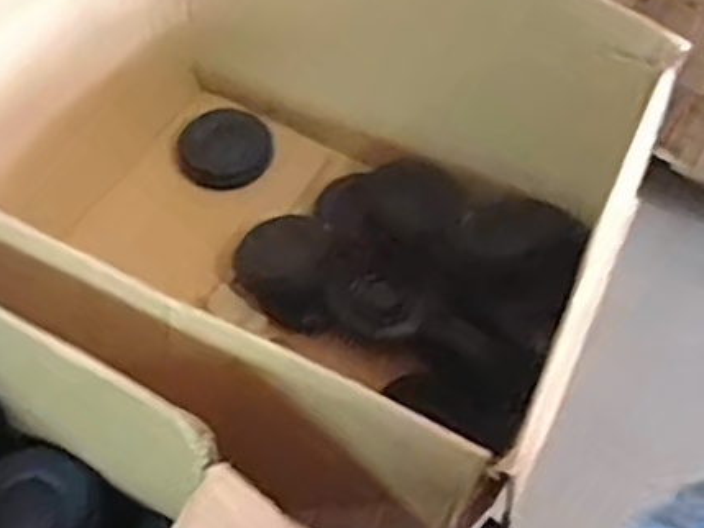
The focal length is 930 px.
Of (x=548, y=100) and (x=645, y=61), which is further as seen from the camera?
(x=548, y=100)

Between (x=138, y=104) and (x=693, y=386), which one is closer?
(x=138, y=104)

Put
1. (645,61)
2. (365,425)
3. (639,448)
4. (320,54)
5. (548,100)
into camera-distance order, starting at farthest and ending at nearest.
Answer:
(639,448) → (320,54) → (548,100) → (645,61) → (365,425)

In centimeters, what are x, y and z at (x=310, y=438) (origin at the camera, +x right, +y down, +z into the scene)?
(-3.3, 13.9, 74.2)

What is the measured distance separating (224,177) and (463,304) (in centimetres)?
34.0

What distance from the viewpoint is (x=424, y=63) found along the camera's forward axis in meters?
1.062

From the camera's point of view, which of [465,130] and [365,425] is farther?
[465,130]

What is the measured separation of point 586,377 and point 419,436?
85.0cm

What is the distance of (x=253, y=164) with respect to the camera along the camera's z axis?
1.162 m

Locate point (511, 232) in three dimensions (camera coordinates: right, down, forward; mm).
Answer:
(184, -38, 1099)

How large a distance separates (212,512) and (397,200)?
0.598 meters

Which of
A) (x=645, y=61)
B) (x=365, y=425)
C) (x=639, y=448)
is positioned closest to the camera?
(x=365, y=425)

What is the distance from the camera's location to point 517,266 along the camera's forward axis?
1.068 m

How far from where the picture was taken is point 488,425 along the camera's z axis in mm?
956

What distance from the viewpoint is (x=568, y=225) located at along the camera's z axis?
43.01 inches

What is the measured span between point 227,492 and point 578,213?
0.631 meters

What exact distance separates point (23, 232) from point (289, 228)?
419 millimetres

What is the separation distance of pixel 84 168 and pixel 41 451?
0.404 m

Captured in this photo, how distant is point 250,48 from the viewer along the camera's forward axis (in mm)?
1135

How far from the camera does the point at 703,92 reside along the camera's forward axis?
56.93 inches

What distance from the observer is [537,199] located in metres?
1.120

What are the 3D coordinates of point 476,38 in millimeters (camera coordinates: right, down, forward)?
(133, -243, 1005)

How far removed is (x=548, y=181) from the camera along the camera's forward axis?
3.564ft
